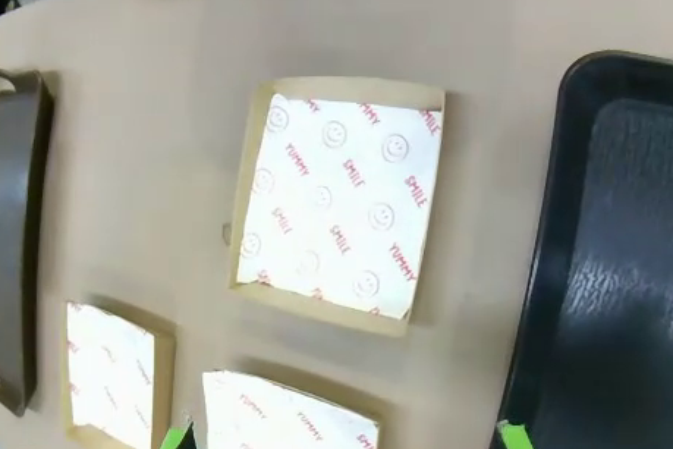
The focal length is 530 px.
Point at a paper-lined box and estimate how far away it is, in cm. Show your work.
Position in the image: (340, 156)
Endpoints: (314, 317), (354, 78)
Span in pixels = √((354 − 314)² + (317 − 78)²) = 242 px
Physical span ≈ 15.9 cm
Depth = focal length × physical span / span in pixels = 530 × 15.9 / 242 = 34.8 cm
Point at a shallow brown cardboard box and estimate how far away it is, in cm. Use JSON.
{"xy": [386, 93], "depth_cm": 32.2}
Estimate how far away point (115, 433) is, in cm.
48.2
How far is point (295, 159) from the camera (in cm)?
35.9
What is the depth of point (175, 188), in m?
0.414
